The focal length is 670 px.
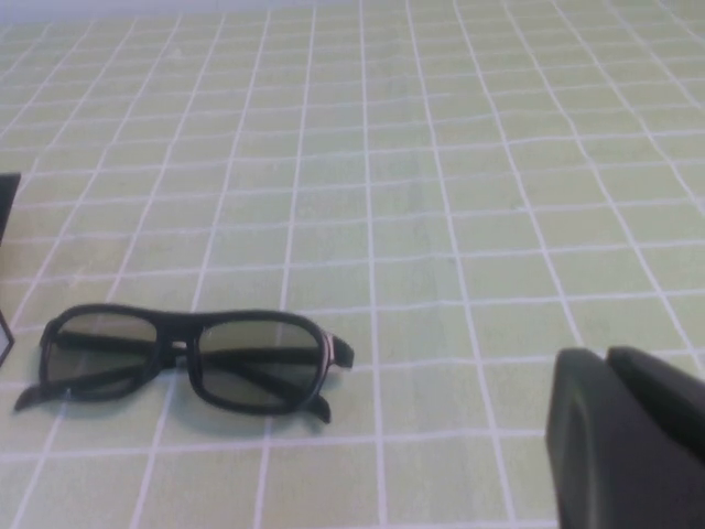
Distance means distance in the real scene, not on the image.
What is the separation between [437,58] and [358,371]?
37.0 cm

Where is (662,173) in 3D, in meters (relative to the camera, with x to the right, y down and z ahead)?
(0.200, -0.067, 0.432)

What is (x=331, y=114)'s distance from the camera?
0.531 metres

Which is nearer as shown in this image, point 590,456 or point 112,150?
point 590,456

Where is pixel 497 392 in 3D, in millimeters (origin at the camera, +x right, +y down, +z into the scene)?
(68, 52, 308)

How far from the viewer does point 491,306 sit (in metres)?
0.351

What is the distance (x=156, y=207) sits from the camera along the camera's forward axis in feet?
1.463

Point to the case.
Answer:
[6,198]

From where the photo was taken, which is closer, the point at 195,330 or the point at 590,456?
the point at 590,456

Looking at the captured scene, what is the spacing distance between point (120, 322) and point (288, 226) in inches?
4.65

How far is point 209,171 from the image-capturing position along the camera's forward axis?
476 millimetres

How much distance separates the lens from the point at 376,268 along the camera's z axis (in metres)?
0.382

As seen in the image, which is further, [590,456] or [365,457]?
[365,457]

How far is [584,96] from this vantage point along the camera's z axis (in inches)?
20.47

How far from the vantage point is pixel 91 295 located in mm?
382

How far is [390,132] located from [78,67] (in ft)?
1.090

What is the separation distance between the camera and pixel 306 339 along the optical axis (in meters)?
0.330

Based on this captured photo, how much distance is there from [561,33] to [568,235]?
30.8 centimetres
